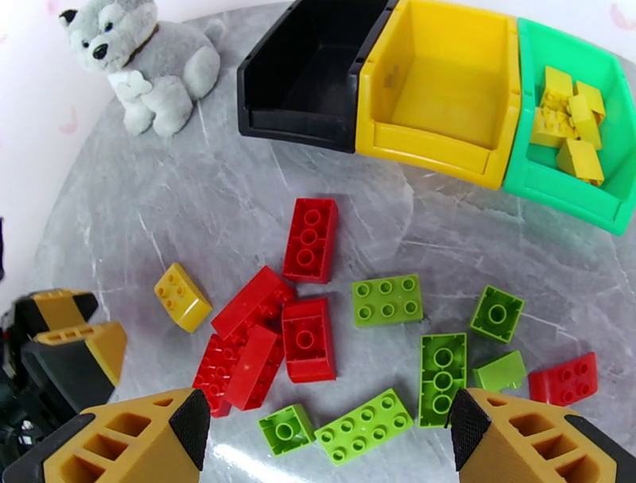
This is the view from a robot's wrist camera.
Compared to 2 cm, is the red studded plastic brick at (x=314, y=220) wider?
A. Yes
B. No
A.
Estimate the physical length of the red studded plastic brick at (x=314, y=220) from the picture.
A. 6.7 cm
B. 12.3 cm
A.
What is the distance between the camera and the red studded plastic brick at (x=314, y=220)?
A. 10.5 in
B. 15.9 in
A.
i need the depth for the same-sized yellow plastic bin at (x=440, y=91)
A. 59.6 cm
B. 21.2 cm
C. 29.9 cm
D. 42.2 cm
C.
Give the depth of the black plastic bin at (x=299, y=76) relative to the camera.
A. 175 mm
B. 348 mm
B.
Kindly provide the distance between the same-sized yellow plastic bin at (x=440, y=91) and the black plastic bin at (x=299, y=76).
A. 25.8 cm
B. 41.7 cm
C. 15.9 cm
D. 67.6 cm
C.
